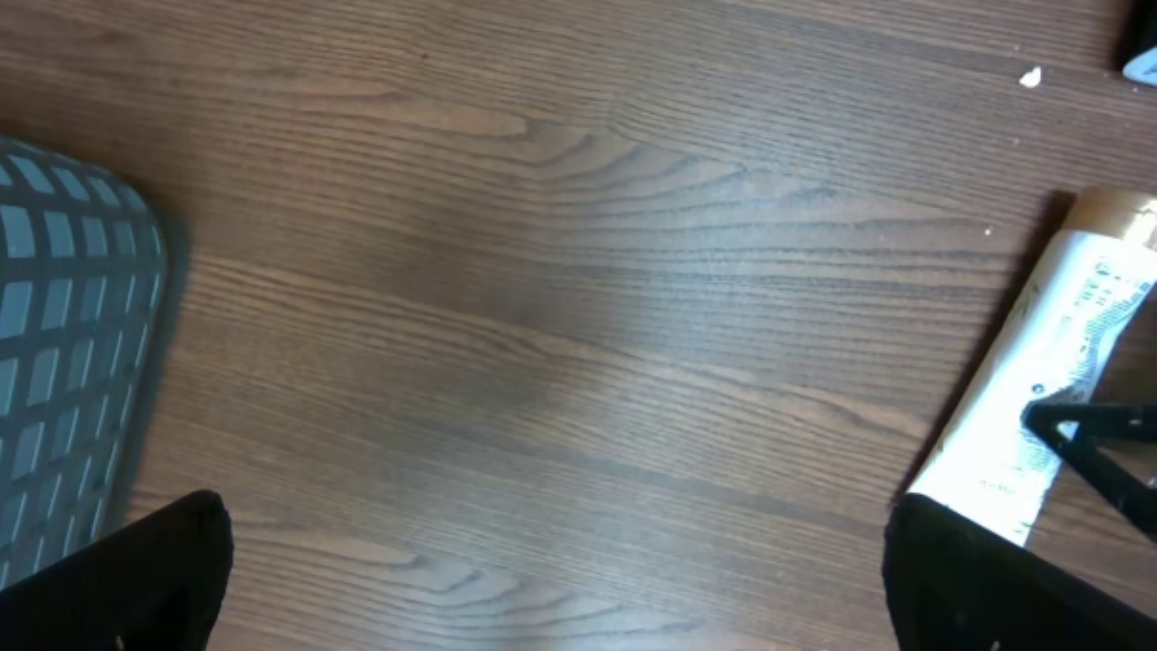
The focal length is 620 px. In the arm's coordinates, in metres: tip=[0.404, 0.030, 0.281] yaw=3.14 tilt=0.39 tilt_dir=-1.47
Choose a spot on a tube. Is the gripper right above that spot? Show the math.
Tube: at (989, 470)
Going straight down, the gripper lands at: (568, 330)
Error right in the picture ≈ 0.249 m
Error up in the picture ≈ -0.079 m
Picture right, in the arm's axes = (cos(yaw), sin(yaw)) = (cos(3.14), sin(3.14)) = (-1.000, 0.002)
Picture up, in the arm's axes = (-sin(yaw), cos(yaw)) = (-0.002, -1.000)
Move = error right × picture right + error up × picture up = 0.249 × (-1.000, 0.002) + (-0.079) × (-0.002, -1.000) = (-0.249, 0.079) m
Target = tip + move = (0.404, 0.030) + (-0.249, 0.079) = (0.155, 0.109) m
Length of the move = √((-0.249)² + 0.079²) = 0.261 m
Lined up (within 0.02 m)? 0.261 ≥ 0.02, so no
